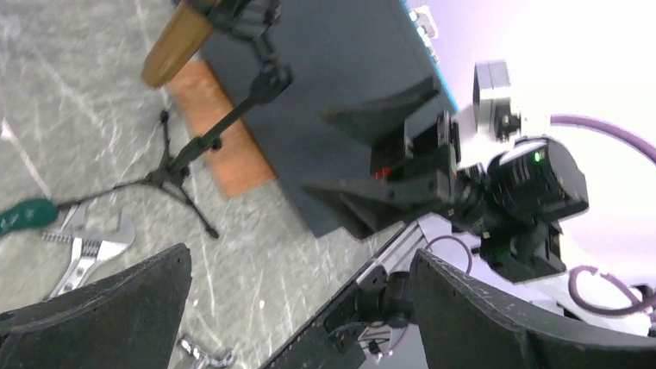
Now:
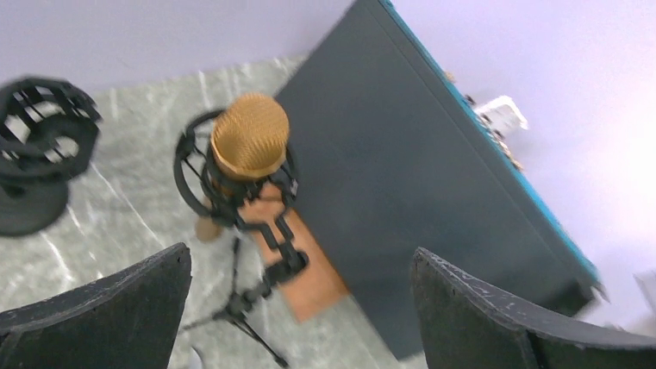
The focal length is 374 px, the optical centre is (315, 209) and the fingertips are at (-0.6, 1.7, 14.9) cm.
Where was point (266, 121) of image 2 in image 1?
out of view
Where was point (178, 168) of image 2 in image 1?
out of view
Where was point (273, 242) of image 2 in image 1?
[260, 57]
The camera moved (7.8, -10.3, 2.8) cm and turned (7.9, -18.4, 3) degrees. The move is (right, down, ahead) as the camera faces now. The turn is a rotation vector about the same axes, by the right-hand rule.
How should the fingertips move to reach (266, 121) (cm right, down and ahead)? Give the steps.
Same point in image 1: out of view, so can't triangulate
Depth ≈ 22.7 cm
Right of the camera = (x − centre x) × depth ÷ focal length = (266 − 315) × 22.7 ÷ 374 = -3.0 cm
Down from the camera = (y − centre y) × depth ÷ focal length = (121 − 209) × 22.7 ÷ 374 = -5.3 cm
From the fingertips = (right, down, depth) − fingertips = (-3.0, -5.3, 22.7) − (-0.6, 1.7, 14.9) = (-2.4, -7.0, 7.8) cm
Would the fingertips close on that exact spot? no
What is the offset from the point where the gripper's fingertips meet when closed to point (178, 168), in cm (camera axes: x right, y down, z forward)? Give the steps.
Same point in image 1: out of view, so can't triangulate
Depth ≈ 26.3 cm
Right of the camera = (x − centre x) × depth ÷ focal length = (178 − 315) × 26.3 ÷ 374 = -9.6 cm
Down from the camera = (y − centre y) × depth ÷ focal length = (168 − 209) × 26.3 ÷ 374 = -2.9 cm
From the fingertips = (right, down, depth) − fingertips = (-9.6, -2.9, 26.3) − (-0.6, 1.7, 14.9) = (-9.0, -4.6, 11.4) cm
Would the fingertips close on that exact spot? no
